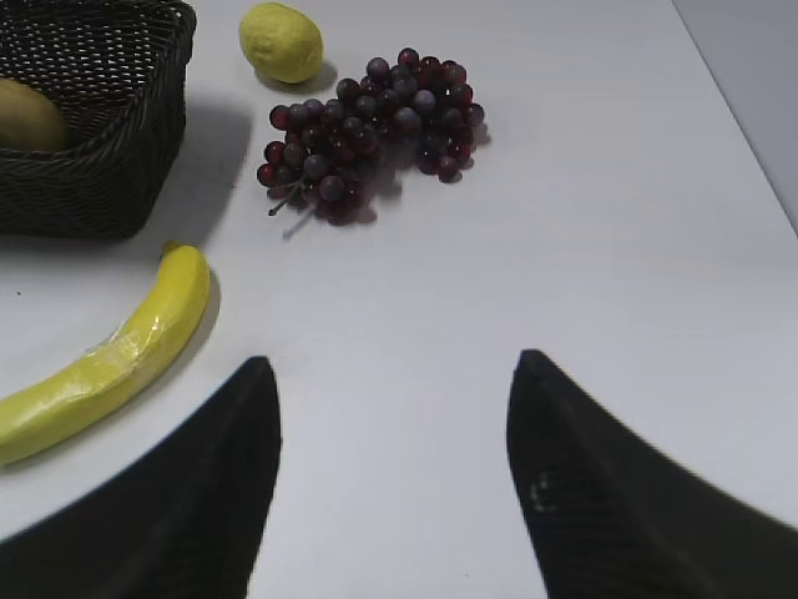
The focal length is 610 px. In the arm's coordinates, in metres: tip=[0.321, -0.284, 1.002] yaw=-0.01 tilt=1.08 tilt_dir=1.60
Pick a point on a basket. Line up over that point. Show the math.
Basket: pixel (114, 175)
Spot straight below the gripper: below the picture
Error right in the picture ≈ -0.176 m
Error up in the picture ≈ 0.229 m
Picture right, in the arm's axes = (cos(yaw), sin(yaw)) = (cos(-0.01), sin(-0.01)) = (1.000, -0.010)
Picture up, in the arm's axes = (-sin(yaw), cos(yaw)) = (0.010, 1.000)
Move = error right * picture right + error up * picture up = -0.176 * (1.000, -0.010) + 0.229 * (0.010, 1.000) = (-0.174, 0.231) m
Target = tip + move = (0.321, -0.284) + (-0.174, 0.231) = (0.147, -0.053) m
Distance to move = sqrt((-0.174)^2 + 0.231^2) = 0.289 m
Already lined up (within 0.02 m)? 0.289 >= 0.02, so no
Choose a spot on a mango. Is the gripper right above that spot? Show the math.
Mango: pixel (25, 115)
Spot straight below the gripper: below the picture
Error right in the picture ≈ -0.257 m
Error up in the picture ≈ 0.297 m
Picture right, in the arm's axes = (cos(yaw), sin(yaw)) = (cos(-0.01), sin(-0.01)) = (1.000, -0.010)
Picture up, in the arm's axes = (-sin(yaw), cos(yaw)) = (0.010, 1.000)
Move = error right * picture right + error up * picture up = -0.257 * (1.000, -0.010) + 0.297 * (0.010, 1.000) = (-0.254, 0.300) m
Target = tip + move = (0.321, -0.284) + (-0.254, 0.300) = (0.067, 0.016) m
Distance to move = sqrt((-0.254)^2 + 0.300^2) = 0.393 m
Lined up (within 0.02 m)? 0.393 >= 0.02, so no
